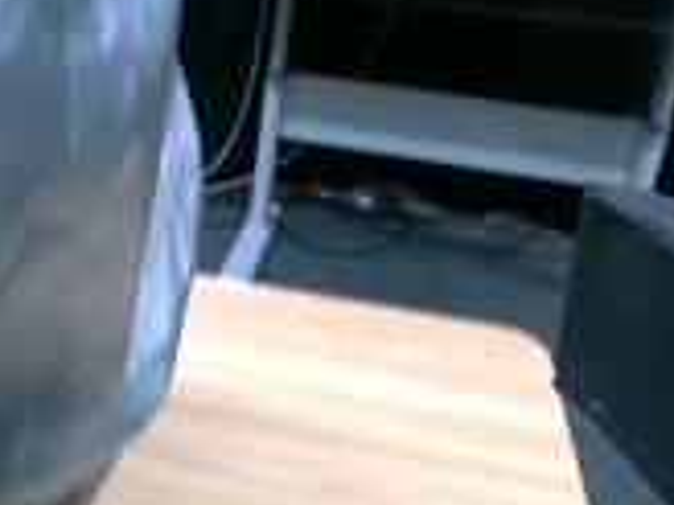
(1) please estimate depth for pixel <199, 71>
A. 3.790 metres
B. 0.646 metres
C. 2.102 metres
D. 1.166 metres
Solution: C. 2.102 metres
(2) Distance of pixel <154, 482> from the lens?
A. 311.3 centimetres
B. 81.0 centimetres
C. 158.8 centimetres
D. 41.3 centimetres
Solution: D. 41.3 centimetres
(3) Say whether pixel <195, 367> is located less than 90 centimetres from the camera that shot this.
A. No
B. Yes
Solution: B. Yes
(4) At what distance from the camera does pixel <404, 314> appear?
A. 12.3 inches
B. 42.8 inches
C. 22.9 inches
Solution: C. 22.9 inches
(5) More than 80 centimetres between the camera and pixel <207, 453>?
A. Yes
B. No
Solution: B. No
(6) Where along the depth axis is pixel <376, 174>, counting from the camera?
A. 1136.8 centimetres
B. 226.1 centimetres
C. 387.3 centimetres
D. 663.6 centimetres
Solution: B. 226.1 centimetres
